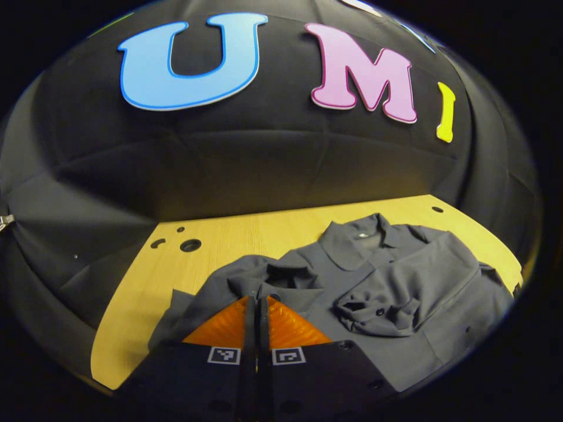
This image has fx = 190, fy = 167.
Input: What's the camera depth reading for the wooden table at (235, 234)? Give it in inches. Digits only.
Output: 17.2
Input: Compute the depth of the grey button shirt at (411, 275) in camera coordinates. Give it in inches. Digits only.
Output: 10.2
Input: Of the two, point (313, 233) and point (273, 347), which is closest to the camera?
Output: point (273, 347)
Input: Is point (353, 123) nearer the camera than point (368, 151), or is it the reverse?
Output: point (353, 123)
